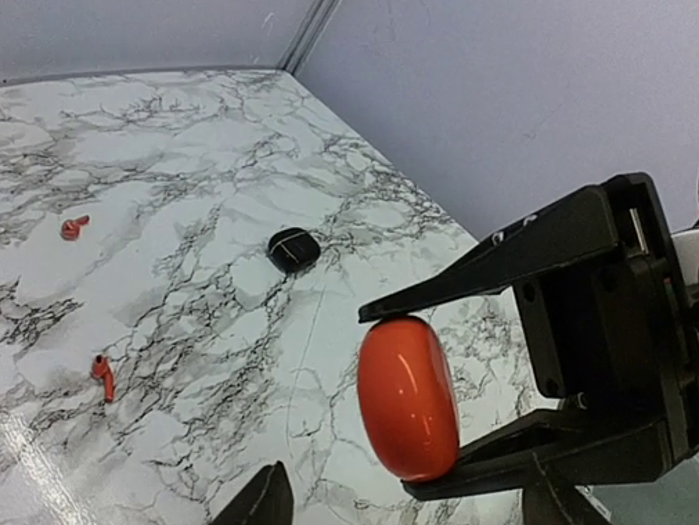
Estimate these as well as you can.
Measure the width of the black case at (291,250) from the image. 0.05 m.
Given the round red case at (409,398) and the black case at (291,250), return the one closer to the camera. The round red case.
